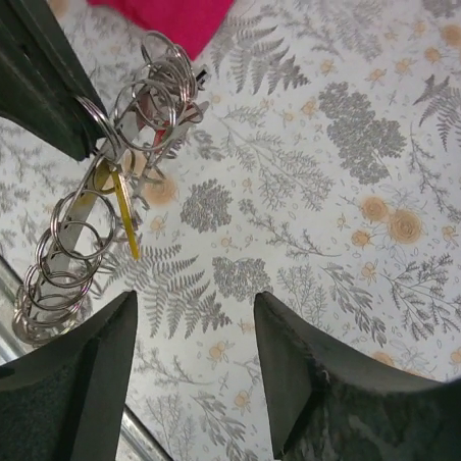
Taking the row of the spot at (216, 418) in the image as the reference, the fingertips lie above it.
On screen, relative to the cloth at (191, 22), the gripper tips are lower.
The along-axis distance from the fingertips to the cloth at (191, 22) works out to 0.417 m.
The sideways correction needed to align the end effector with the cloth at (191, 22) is 0.009 m left.
